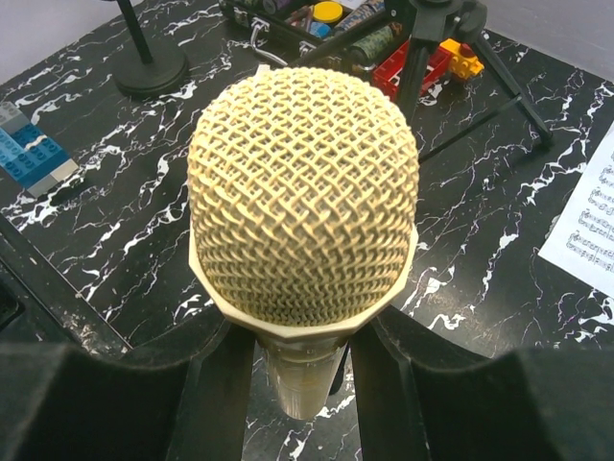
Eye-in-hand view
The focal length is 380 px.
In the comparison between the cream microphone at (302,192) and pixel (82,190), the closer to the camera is the cream microphone at (302,192).
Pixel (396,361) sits 6.7 centimeters from the camera.
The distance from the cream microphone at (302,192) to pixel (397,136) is 2.0 centimeters.
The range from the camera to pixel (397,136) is 6.4 centimeters.
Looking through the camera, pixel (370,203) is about 6.0 centimeters away.
